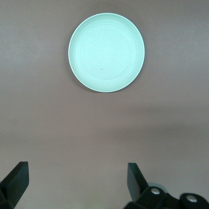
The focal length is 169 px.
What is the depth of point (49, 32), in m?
0.51
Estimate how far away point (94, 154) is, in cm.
57.1
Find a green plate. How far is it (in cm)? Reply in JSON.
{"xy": [106, 52], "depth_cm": 51.5}
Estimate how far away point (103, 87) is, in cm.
52.5
